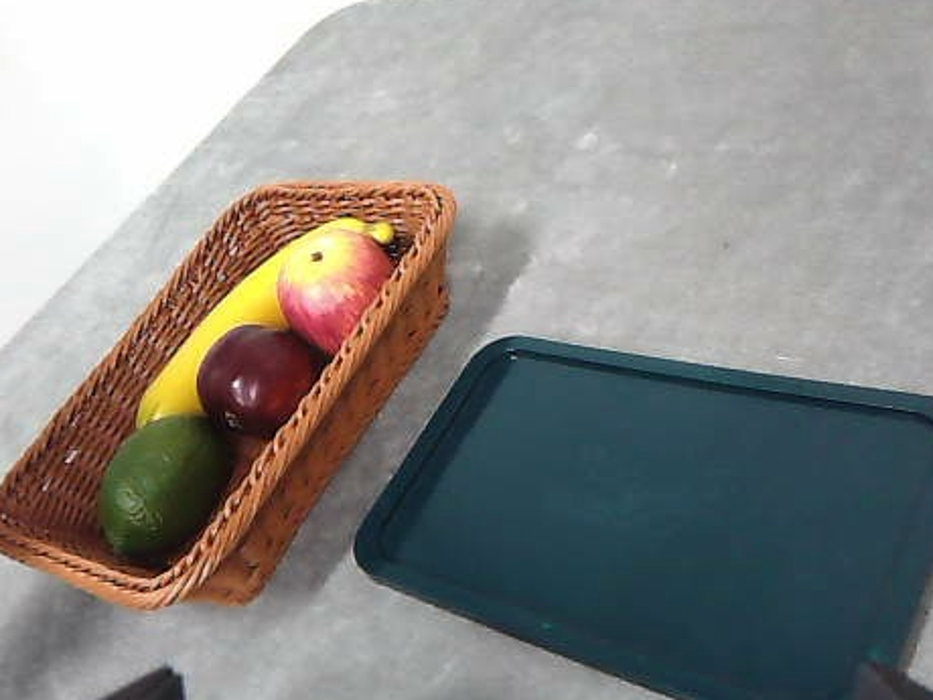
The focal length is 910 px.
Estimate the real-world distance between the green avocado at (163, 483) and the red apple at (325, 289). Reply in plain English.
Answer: Around 14.1 centimetres.
